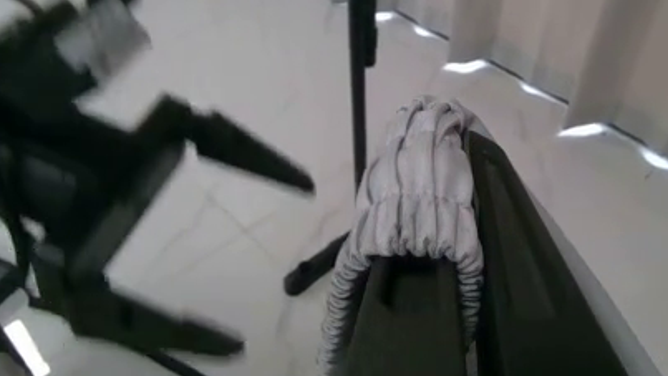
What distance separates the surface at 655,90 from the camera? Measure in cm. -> It's roughly 118.8 cm from the lens.
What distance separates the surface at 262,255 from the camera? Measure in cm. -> It's roughly 118.9 cm from the lens.
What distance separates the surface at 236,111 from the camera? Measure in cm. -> It's roughly 151.5 cm from the lens.
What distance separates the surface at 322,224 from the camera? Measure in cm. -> It's roughly 123.7 cm from the lens.
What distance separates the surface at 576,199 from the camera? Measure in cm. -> It's roughly 122.5 cm from the lens.
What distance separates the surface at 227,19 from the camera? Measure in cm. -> It's roughly 183.6 cm from the lens.
